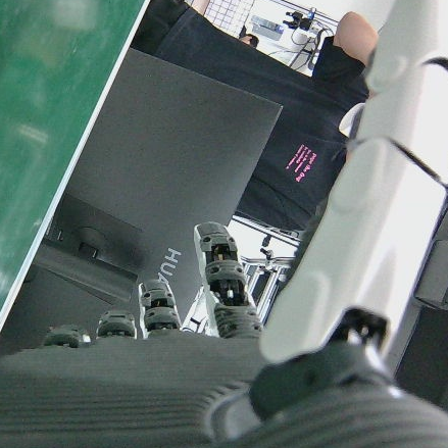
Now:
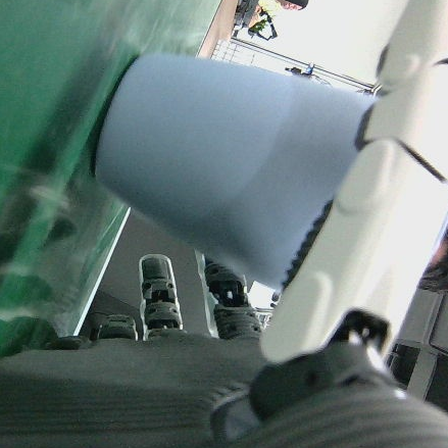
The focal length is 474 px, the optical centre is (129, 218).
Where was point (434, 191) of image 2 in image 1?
moved
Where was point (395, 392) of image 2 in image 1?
on the gripper
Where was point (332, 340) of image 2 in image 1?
on the gripper
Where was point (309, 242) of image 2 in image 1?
on the gripper
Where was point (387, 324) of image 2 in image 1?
on the gripper
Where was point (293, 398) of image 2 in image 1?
on the gripper
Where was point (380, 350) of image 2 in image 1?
on the gripper
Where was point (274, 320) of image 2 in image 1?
on the gripper
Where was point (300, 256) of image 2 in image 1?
on the gripper
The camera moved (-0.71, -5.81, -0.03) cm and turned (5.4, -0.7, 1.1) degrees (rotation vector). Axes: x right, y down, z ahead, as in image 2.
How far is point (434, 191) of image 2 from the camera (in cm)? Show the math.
In image 1: it moved, so can't triangulate
Estimated depth ≈ 7.2 cm
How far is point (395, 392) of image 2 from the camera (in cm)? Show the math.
In image 1: it moves with the camera, so can't triangulate
Estimated depth ≈ 6.2 cm
